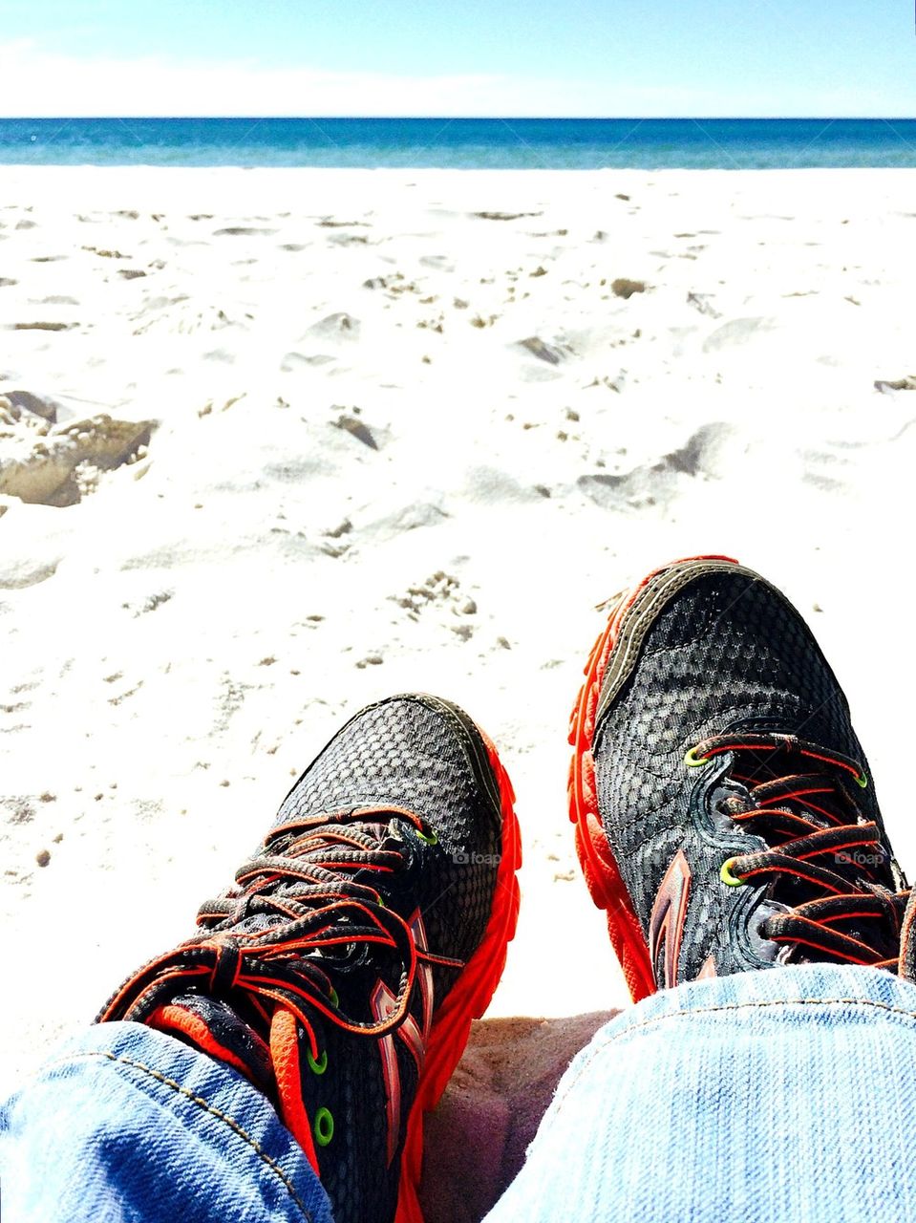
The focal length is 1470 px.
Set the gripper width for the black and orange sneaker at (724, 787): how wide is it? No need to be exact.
The black and orange sneaker at (724, 787): about 12 centimeters.
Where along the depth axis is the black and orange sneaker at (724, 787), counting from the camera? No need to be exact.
I'd say 59 centimeters.
